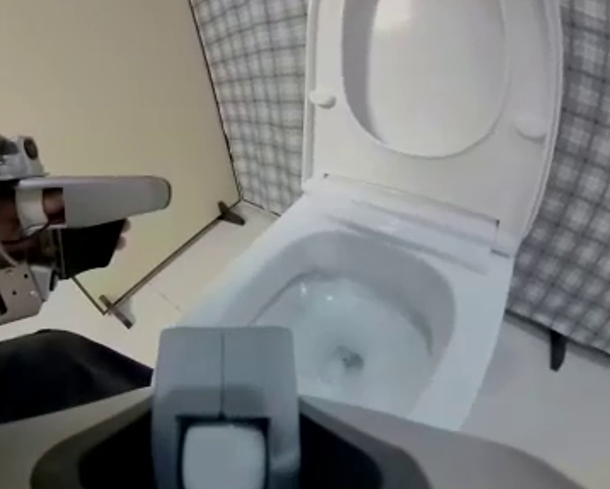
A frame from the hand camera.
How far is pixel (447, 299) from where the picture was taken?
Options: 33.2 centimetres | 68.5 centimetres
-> 33.2 centimetres
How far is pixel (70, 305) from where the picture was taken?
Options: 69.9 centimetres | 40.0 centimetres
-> 69.9 centimetres
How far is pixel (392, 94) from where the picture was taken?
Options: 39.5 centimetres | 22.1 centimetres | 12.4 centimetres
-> 39.5 centimetres
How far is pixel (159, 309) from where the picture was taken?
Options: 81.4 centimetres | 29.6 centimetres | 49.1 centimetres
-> 81.4 centimetres
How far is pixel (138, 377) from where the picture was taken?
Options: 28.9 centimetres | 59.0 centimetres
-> 28.9 centimetres
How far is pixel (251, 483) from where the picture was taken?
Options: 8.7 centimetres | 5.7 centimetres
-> 5.7 centimetres
